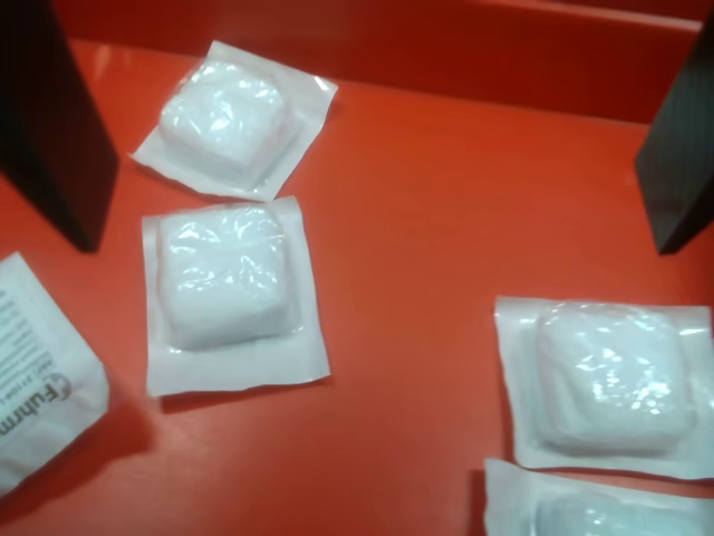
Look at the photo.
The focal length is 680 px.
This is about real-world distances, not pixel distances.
- point-to-point distance the spot at pixel x=268, y=239–the spot at pixel x=200, y=265: 2.9 centimetres
- camera range to the spot at pixel x=117, y=246: 30.4 centimetres
- the spot at pixel x=117, y=246 ↔ the spot at pixel x=144, y=192 distance: 3.1 centimetres
- farther from camera (the spot at pixel x=632, y=85 vs the spot at pixel x=200, y=265): The spot at pixel x=632, y=85
- the spot at pixel x=268, y=239 or the spot at pixel x=144, y=192 nearer camera: The spot at pixel x=268, y=239
- the spot at pixel x=632, y=85 to the spot at pixel x=486, y=338 straight line: 14.8 centimetres
